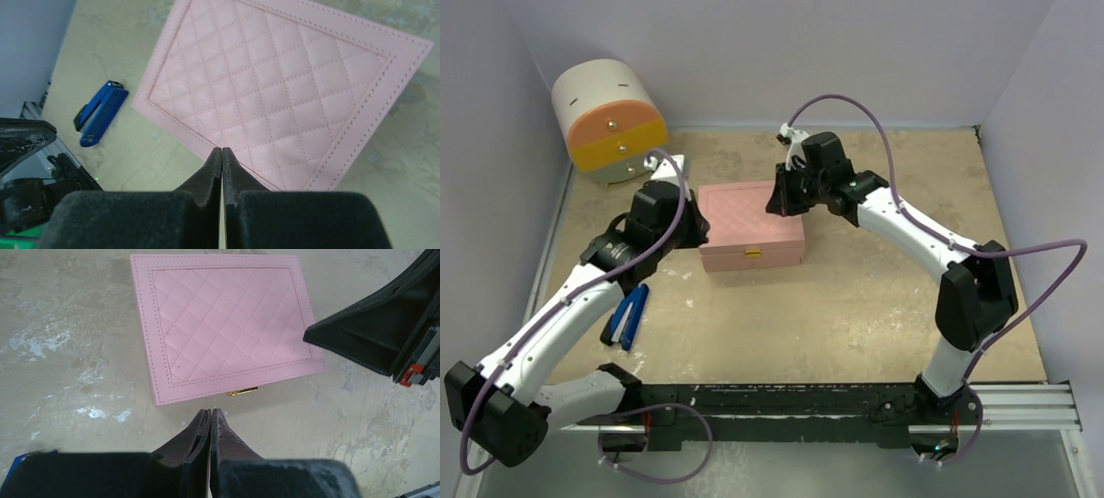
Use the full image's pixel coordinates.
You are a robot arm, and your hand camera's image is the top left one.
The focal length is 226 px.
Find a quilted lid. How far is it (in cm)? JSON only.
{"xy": [280, 88], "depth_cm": 19.8}
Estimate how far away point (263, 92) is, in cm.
20.5
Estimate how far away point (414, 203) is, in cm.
24.4
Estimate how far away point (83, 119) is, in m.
0.45
